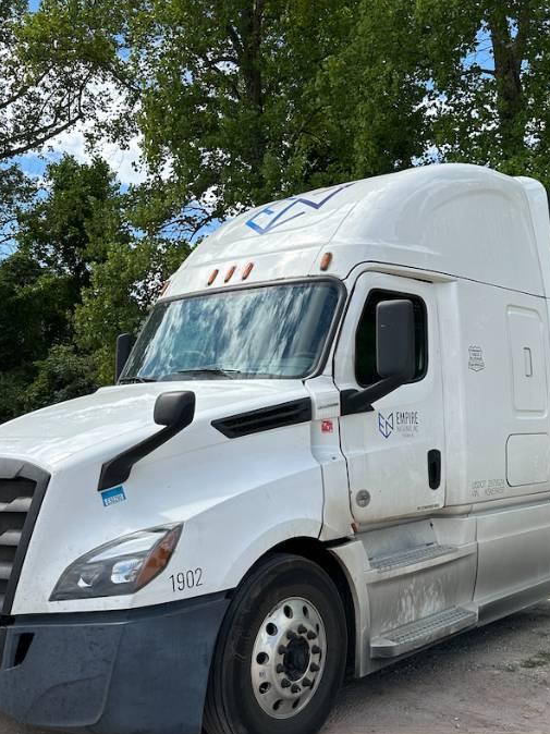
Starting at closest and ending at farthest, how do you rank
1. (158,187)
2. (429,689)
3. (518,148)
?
1. (429,689)
2. (518,148)
3. (158,187)

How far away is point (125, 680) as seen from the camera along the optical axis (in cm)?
437

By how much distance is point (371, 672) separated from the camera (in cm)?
557

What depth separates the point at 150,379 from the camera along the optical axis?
6.30 metres

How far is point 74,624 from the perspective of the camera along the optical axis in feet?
14.5

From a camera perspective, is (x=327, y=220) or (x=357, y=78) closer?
(x=327, y=220)

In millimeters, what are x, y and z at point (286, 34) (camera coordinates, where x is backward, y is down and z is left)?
(-20361, -7308, -262)

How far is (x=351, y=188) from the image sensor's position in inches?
264

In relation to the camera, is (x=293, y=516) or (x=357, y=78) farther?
(x=357, y=78)

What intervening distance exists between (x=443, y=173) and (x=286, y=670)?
376cm

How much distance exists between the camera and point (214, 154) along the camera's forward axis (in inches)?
786

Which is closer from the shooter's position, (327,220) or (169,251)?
(327,220)

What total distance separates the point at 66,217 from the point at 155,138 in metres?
11.4

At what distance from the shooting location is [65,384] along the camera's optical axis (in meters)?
32.0

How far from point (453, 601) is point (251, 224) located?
9.96 feet

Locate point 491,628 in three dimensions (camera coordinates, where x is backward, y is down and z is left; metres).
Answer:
(-7.56, 2.08, -1.72)

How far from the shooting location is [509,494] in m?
7.07

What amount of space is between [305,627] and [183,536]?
98 cm

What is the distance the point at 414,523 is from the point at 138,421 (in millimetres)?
2145

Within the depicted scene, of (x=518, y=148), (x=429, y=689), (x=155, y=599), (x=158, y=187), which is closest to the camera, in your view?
(x=155, y=599)

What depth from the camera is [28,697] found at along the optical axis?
445 cm

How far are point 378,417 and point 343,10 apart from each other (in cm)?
1533

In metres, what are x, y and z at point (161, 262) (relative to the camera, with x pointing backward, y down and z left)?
(-19.08, -2.12, 2.30)
